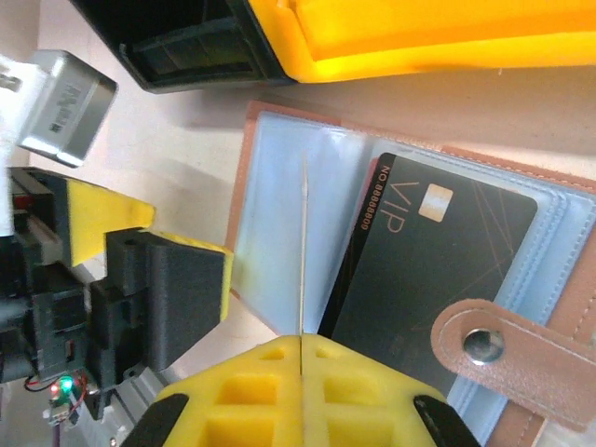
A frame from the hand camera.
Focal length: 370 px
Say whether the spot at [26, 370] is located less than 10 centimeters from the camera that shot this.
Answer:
No.
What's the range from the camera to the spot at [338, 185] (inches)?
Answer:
5.8 inches.
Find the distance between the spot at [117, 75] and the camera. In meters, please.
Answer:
0.311 meters.
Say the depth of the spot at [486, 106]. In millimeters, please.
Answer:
117 millimeters.
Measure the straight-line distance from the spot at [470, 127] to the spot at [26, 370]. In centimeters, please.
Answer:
19.4 centimeters.
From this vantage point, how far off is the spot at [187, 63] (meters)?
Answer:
0.173 meters.
